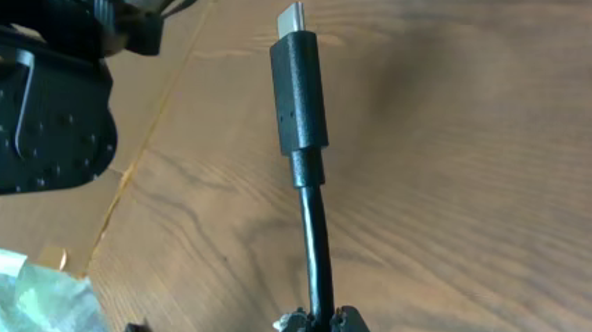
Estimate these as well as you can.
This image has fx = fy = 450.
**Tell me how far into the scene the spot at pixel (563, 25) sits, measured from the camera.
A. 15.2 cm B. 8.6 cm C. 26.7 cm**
C

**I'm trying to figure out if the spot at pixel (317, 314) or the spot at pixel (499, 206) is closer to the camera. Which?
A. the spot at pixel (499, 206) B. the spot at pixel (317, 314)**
B

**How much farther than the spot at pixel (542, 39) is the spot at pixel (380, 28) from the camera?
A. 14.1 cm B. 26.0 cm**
A

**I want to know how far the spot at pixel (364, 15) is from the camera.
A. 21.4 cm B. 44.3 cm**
B

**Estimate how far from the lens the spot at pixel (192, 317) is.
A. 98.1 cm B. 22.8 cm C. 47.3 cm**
C

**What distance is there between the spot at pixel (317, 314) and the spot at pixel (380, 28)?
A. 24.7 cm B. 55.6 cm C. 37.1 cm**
C

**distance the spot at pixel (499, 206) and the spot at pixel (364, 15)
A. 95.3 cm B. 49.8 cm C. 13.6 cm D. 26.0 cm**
D

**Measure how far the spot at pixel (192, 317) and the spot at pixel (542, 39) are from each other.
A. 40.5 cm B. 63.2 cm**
A

